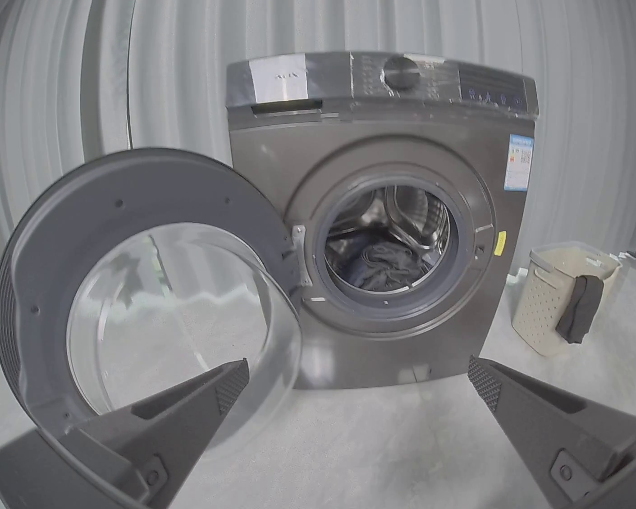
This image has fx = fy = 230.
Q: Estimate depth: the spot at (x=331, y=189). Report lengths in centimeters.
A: 41.1 cm
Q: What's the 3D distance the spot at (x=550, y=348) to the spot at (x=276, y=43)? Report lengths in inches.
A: 58.9 in
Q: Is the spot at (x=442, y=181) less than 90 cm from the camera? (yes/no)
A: Yes
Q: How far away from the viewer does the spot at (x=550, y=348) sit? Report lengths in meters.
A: 0.548 m
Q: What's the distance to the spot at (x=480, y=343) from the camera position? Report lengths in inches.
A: 21.5 in
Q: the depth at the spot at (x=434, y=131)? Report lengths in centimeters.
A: 33.7 cm
